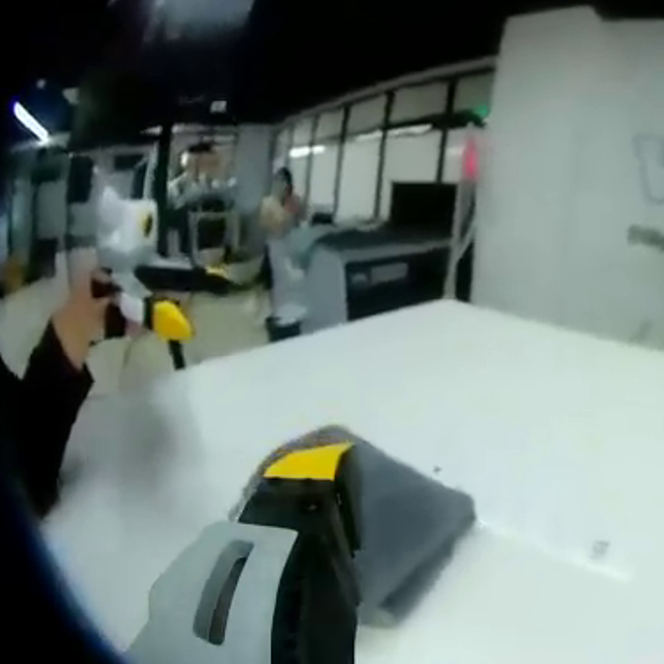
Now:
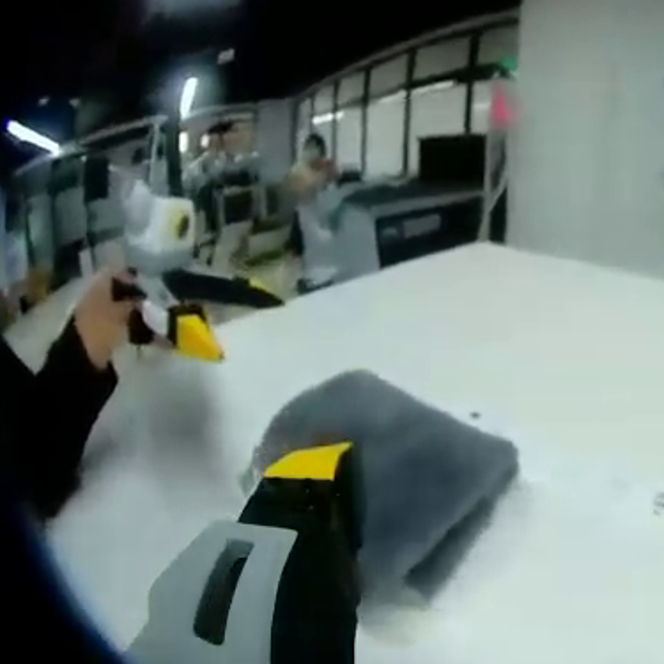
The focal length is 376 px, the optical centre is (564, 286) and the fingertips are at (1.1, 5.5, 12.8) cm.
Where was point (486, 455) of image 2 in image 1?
[448, 503]
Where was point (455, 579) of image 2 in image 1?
[423, 609]
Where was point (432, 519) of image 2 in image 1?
[404, 553]
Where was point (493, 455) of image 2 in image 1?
[454, 503]
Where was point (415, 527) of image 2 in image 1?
[390, 558]
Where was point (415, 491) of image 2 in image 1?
[388, 526]
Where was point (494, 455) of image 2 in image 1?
[455, 504]
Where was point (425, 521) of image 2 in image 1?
[398, 554]
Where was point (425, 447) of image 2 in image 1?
[395, 491]
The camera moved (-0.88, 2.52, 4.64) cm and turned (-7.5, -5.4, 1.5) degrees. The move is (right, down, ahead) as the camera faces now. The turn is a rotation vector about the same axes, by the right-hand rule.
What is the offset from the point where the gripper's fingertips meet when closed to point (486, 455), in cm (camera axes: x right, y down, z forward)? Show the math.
Same point in image 1: (448, 503)
Lens distortion: too large to triangulate
Estimated depth ≈ 25.1 cm
Right of the camera ≈ -5.8 cm
Down from the camera ≈ 12.4 cm
From the fingertips = (right, down, depth) - fingertips = (-5.8, 12.4, 25.1) - (1.1, 5.5, 12.8) = (-6.9, 6.9, 12.3) cm
Between the fingers? no
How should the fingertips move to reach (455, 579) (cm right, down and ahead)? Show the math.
Same point in image 1: (423, 609)
Lens distortion: too large to triangulate
Estimated depth ≈ 18.8 cm
Right of the camera ≈ -7.3 cm
Down from the camera ≈ 19.8 cm
From the fingertips = (right, down, depth) - fingertips = (-7.3, 19.8, 18.8) - (1.1, 5.5, 12.8) = (-8.4, 14.3, 6.0) cm
Between the fingers? no
